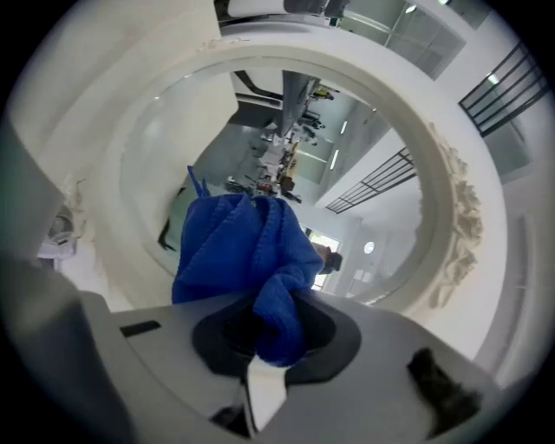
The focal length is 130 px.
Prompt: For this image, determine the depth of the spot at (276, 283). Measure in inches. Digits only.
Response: 3.4

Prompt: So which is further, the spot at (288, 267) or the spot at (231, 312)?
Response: spot at (288, 267)

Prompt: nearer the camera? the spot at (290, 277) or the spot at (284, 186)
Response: spot at (290, 277)

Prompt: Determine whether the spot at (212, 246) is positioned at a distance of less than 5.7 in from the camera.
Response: Yes

